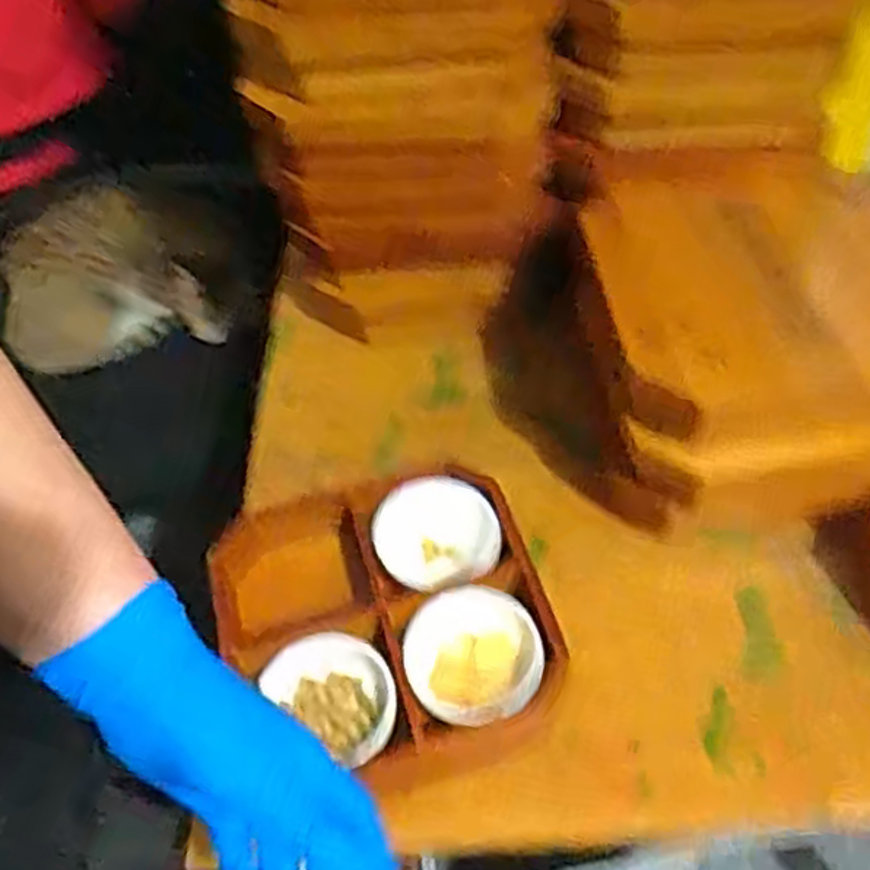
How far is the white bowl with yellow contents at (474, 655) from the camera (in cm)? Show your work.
Endpoints: (401, 655), (544, 655)
True size ≈ 9.3 cm
Size in pixels = 544 − 401 = 143 px
Focal length ≈ 900 px
Depth = focal length × true size / size in pixels = 900 × 9.3 / 143 = 58.5 cm
